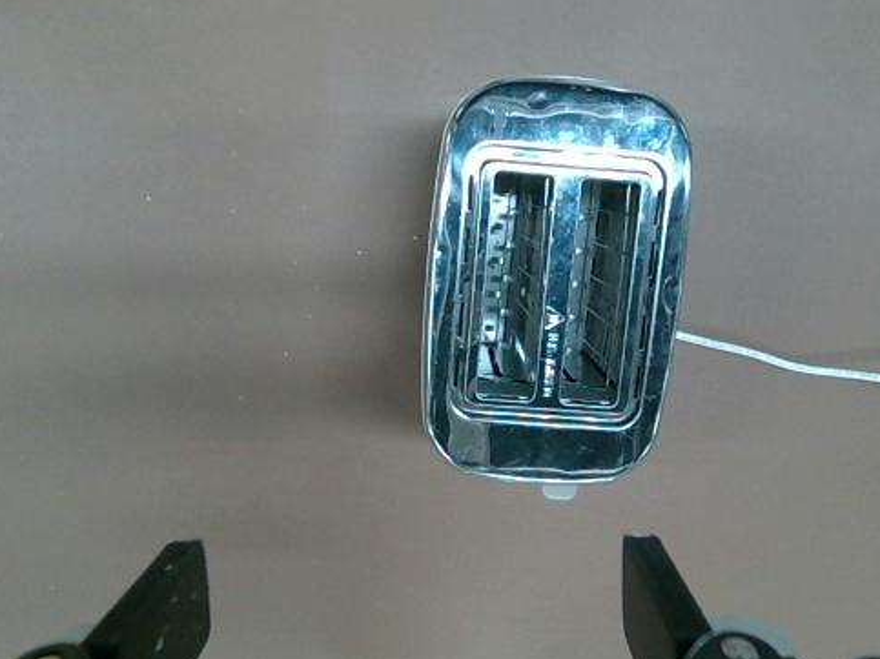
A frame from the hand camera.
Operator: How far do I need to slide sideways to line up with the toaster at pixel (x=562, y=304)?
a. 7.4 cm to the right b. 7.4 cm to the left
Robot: a
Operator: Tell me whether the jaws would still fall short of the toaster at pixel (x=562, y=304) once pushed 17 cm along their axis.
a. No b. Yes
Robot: b
